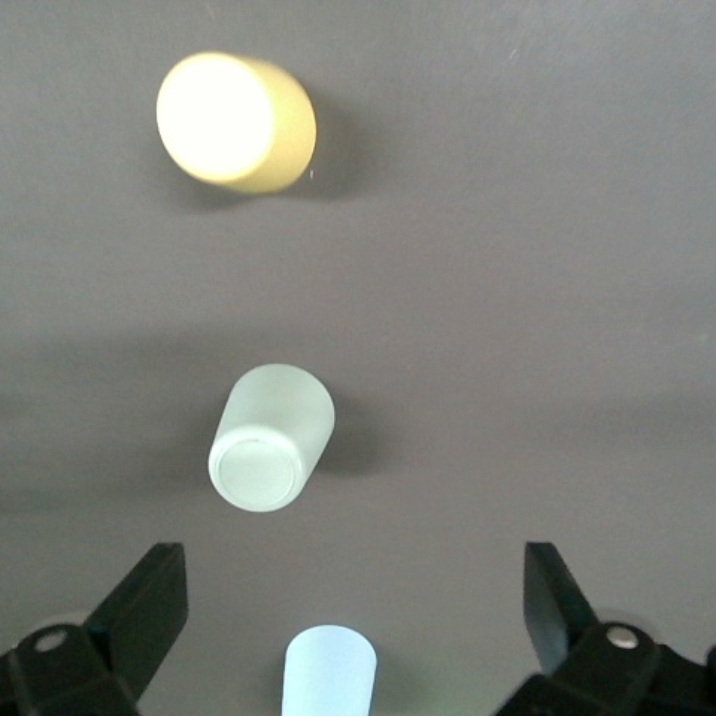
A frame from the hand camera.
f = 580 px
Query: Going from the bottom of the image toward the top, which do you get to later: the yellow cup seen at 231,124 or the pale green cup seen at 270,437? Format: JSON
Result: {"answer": "the yellow cup"}
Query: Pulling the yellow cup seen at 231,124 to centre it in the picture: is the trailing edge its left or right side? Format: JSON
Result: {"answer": "left"}
